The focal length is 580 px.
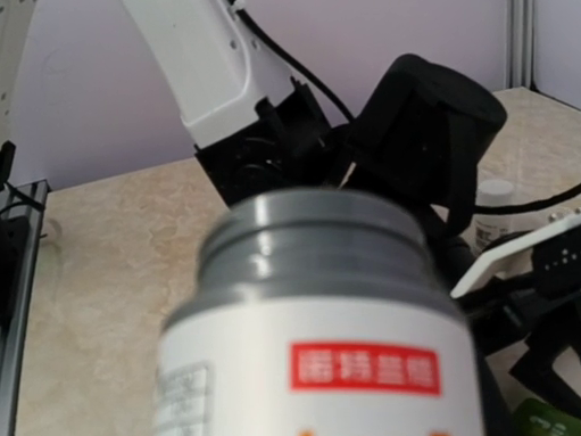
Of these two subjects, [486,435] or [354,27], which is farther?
[354,27]

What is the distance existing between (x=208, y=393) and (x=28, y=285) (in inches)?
20.07

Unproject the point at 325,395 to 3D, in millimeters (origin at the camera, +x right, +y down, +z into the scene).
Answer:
(4, 20, 65)

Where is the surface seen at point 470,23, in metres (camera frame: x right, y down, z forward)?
(0.275, -0.299, 0.840)

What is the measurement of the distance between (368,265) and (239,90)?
246 millimetres

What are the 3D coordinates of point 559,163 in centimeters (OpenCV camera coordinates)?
(30.0, -6.0, 60.6)

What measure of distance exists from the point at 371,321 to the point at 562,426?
0.873ft

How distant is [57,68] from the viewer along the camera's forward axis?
692mm

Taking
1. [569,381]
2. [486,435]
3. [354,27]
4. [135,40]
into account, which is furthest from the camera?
[354,27]

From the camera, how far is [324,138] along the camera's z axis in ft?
1.148

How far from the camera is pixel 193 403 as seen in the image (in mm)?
71

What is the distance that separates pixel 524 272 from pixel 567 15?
650 millimetres

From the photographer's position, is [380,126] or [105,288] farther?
[105,288]

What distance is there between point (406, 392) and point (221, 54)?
0.886 feet

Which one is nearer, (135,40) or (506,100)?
(135,40)

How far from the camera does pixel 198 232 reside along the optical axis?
56.8cm

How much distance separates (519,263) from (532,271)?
1.9 centimetres

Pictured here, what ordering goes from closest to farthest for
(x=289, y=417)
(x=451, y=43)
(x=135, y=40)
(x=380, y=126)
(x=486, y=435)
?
1. (x=289, y=417)
2. (x=486, y=435)
3. (x=380, y=126)
4. (x=135, y=40)
5. (x=451, y=43)

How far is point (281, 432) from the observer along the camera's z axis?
6.4cm

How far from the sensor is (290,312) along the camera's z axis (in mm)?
71

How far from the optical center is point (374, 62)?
2.690 feet

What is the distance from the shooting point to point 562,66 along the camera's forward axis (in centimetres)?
81.1

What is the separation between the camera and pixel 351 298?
0.237ft
